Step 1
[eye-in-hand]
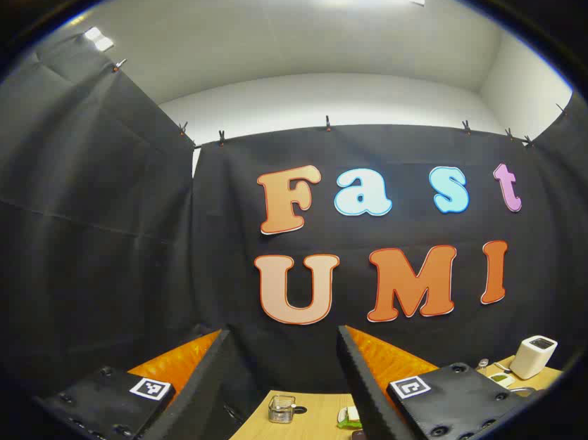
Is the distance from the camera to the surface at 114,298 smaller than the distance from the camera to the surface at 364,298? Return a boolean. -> True
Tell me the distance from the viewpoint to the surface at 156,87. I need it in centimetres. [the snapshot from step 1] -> 187.3 centimetres
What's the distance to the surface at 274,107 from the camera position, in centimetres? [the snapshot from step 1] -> 180.5 centimetres
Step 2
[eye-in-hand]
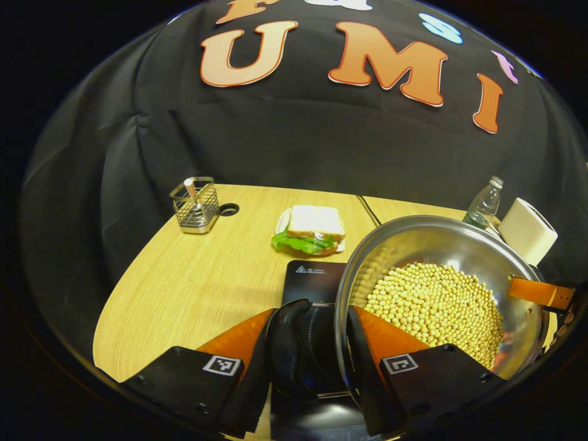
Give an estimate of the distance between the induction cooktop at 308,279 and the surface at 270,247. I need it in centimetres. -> 14.4 centimetres
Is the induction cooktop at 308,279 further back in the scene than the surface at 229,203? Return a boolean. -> False
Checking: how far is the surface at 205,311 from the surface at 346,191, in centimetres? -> 54.0 centimetres
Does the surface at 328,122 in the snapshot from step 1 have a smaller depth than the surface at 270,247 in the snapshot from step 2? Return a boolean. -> False
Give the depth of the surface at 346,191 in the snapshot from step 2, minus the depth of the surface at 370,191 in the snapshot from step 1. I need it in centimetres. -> -21.2 centimetres
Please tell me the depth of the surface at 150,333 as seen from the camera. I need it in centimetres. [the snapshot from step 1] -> 53.3 centimetres
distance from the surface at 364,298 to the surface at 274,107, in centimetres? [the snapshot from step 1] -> 187.5 centimetres
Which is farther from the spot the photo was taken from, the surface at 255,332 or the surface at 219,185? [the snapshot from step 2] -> The surface at 219,185
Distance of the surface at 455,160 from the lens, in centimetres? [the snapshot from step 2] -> 47.4 centimetres
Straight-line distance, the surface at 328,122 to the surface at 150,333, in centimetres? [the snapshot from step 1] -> 119.8 centimetres
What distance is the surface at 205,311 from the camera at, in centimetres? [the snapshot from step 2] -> 25.2 centimetres
